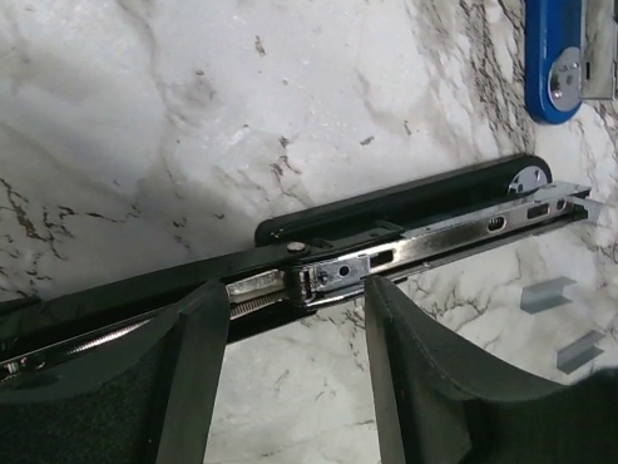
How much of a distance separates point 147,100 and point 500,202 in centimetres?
14.4

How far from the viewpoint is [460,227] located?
0.190 m

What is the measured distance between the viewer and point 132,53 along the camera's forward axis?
5.75 inches

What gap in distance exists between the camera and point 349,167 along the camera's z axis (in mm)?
192

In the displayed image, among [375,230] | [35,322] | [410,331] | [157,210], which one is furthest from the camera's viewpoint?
[375,230]

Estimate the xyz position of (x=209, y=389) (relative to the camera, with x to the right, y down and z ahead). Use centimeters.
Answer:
(-2.4, 3.9, 12.1)

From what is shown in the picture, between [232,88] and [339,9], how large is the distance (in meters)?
0.048

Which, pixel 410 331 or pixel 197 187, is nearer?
pixel 410 331

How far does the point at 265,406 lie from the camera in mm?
206

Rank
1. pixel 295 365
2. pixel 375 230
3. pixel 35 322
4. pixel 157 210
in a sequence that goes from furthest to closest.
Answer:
pixel 295 365 → pixel 375 230 → pixel 157 210 → pixel 35 322

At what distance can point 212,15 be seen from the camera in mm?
153

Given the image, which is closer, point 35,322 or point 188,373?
point 188,373

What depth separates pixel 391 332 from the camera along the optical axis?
0.099 meters

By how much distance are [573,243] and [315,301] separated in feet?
0.601

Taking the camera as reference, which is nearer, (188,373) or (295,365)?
(188,373)

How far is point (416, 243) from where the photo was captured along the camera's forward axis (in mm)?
183

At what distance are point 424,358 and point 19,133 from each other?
12.6 centimetres

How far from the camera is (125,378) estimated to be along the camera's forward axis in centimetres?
7.5

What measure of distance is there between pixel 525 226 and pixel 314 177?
0.095 metres

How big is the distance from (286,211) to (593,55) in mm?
149

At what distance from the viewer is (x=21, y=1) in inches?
5.14

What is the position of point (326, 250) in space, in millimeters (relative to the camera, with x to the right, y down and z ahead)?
(6, 6, 170)

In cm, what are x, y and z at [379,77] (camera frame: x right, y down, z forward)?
(2.7, -5.9, 18.7)
